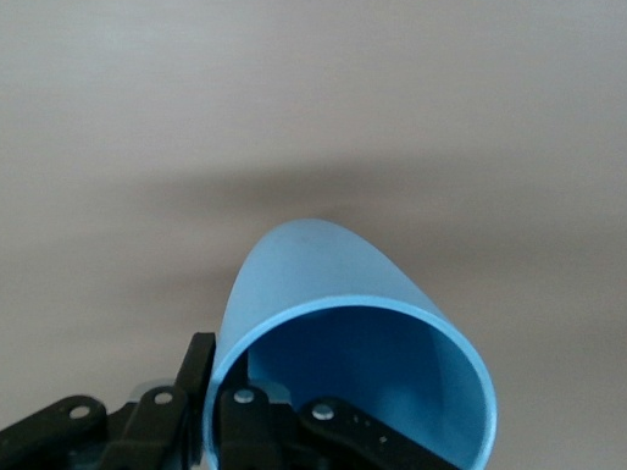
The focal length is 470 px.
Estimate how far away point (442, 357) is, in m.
0.167
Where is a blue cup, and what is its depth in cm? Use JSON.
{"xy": [328, 320], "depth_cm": 24.7}
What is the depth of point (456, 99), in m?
0.313
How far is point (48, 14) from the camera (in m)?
0.293
